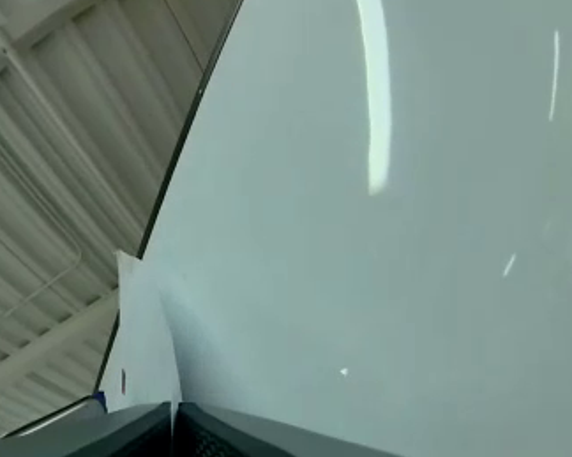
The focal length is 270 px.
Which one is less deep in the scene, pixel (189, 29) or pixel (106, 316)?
pixel (189, 29)
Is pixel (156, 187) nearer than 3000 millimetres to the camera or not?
yes
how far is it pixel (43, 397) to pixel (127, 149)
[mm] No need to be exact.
2303 millimetres
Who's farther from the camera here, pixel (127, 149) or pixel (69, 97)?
pixel (127, 149)
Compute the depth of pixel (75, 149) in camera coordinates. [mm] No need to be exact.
1028 millimetres
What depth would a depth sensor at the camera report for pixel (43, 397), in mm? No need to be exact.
1354 millimetres
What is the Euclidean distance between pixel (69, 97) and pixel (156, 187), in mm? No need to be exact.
653 millimetres
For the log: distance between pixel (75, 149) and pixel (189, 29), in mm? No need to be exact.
825 millimetres
